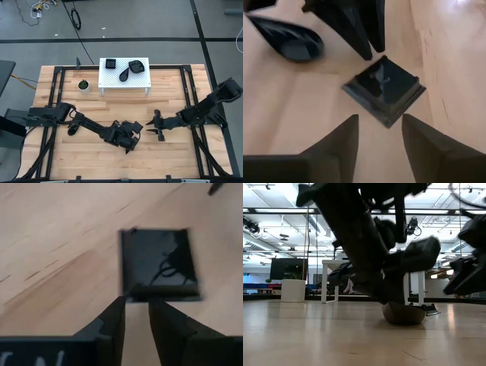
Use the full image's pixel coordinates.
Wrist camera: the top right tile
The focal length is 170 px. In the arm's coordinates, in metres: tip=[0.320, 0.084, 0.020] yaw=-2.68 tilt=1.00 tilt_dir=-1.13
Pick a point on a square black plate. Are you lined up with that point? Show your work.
Square black plate: at (384, 89)
Going straight down, the gripper lands at: (378, 140)
Offset right in the image: about 0.007 m
Offset up in the image: about 0.047 m
Image right, in the arm's axes = (cos(yaw), sin(yaw)) = (cos(-2.68), sin(-2.68)) = (-0.895, -0.445)
Image up, in the arm's axes = (-sin(yaw), cos(yaw)) = (0.445, -0.895)
Move = offset right * image right + offset up * image up = 0.007 * (-0.895, -0.445) + 0.047 * (0.445, -0.895) = (0.015, -0.045) m
New position = tip + move = (0.320, 0.084) + (0.015, -0.045) = (0.335, 0.039) m
Distance to move = sqrt(0.015^2 + (-0.045)^2) = 0.047 m
Lined up (within 0.02 m)? 0.047 >= 0.02, so no
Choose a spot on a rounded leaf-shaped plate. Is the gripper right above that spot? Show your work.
Rounded leaf-shaped plate: at (289, 39)
Going straight down, the gripper lands at: (378, 140)
Offset right in the image: about -0.093 m
Offset up in the image: about 0.100 m
Image right, in the arm's axes = (cos(yaw), sin(yaw)) = (cos(-2.68), sin(-2.68)) = (-0.895, -0.445)
Image up, in the arm's axes = (-sin(yaw), cos(yaw)) = (0.445, -0.895)
Move = offset right * image right + offset up * image up = -0.093 * (-0.895, -0.445) + 0.100 * (0.445, -0.895) = (0.128, -0.048) m
New position = tip + move = (0.320, 0.084) + (0.128, -0.048) = (0.448, 0.036) m
Distance to move = sqrt(0.128^2 + (-0.048)^2) = 0.137 m
Lined up (within 0.02 m)? 0.137 >= 0.02, so no
